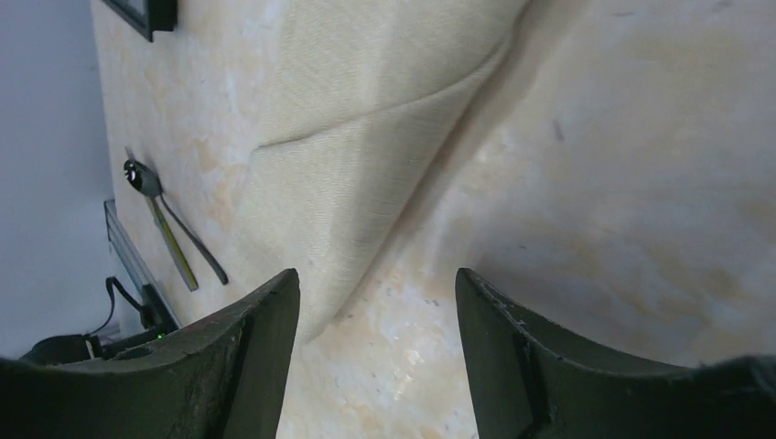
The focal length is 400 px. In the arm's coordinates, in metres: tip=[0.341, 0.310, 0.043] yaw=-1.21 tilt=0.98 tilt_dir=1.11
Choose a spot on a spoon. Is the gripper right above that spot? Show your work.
Spoon: at (144, 180)
Spot straight below the gripper: (424, 261)
Offset right in the picture ≈ -0.363 m
Offset up in the picture ≈ 0.004 m
Picture right, in the arm's axes = (cos(yaw), sin(yaw)) = (cos(-1.21), sin(-1.21)) = (0.353, -0.936)
Picture up, in the arm's axes = (-sin(yaw), cos(yaw)) = (0.936, 0.353)
Move = offset right × picture right + offset up × picture up = -0.363 × (0.353, -0.936) + 0.004 × (0.936, 0.353) = (-0.124, 0.341) m
Target = tip + move = (0.341, 0.310) + (-0.124, 0.341) = (0.217, 0.651) m
Length of the move = √((-0.124)² + 0.341²) = 0.363 m
Lined up (within 0.02 m)? 0.363 ≥ 0.02, so no
